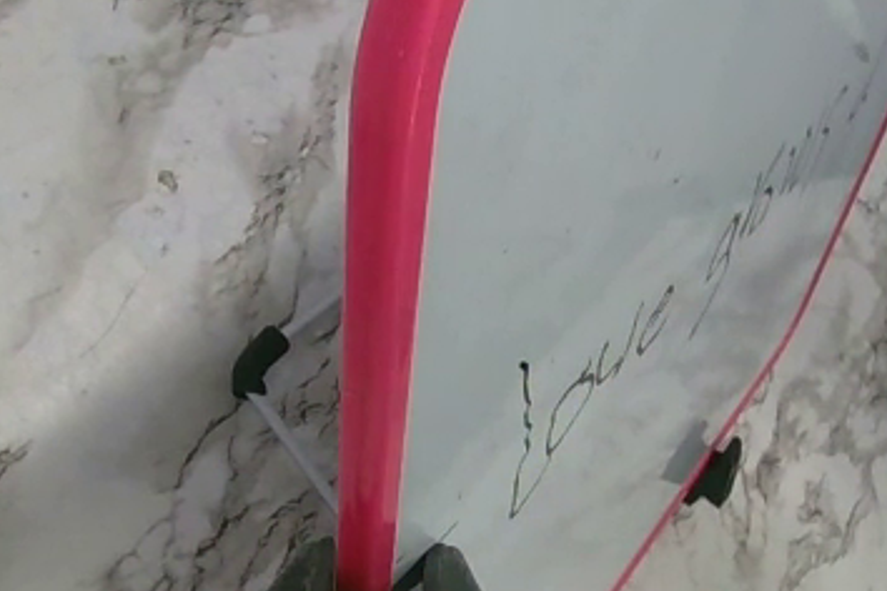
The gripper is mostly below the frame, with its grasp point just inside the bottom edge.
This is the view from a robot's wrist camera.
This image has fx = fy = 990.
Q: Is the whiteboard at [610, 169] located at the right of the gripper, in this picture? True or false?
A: True
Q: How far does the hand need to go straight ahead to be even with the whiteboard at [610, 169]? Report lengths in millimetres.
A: 32mm
